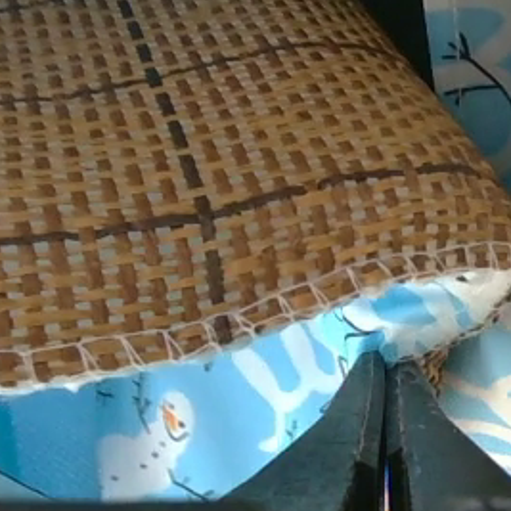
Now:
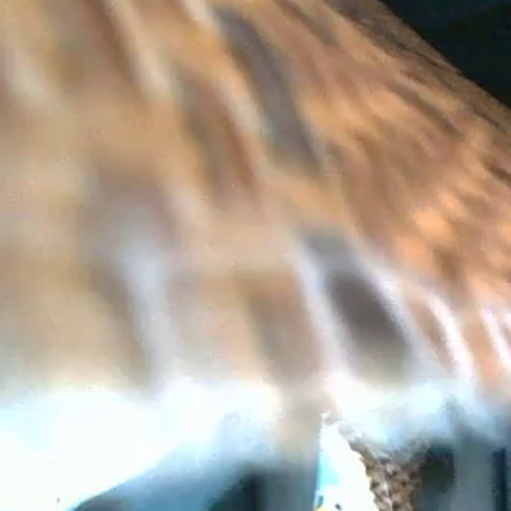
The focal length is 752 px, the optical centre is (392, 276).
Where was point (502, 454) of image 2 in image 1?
on the gripper
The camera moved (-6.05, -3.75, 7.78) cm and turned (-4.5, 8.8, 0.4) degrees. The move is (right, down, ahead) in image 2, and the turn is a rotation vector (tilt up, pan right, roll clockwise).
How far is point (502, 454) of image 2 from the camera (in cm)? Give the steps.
Match in image 1: it moves with the camera, so can't triangulate
Depth ≈ 9.8 cm
